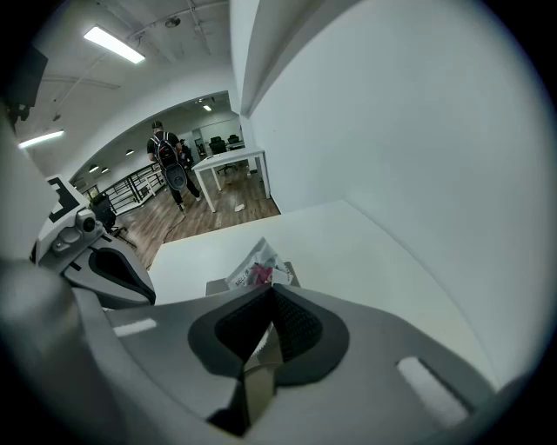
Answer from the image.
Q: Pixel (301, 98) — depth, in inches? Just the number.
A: 17.9
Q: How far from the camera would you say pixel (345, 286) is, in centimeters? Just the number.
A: 19.2
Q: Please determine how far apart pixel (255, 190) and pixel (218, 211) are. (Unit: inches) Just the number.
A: 30.4
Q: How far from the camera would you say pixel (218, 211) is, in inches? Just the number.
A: 77.0
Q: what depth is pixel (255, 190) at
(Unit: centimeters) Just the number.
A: 234.1
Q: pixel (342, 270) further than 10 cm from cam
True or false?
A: True
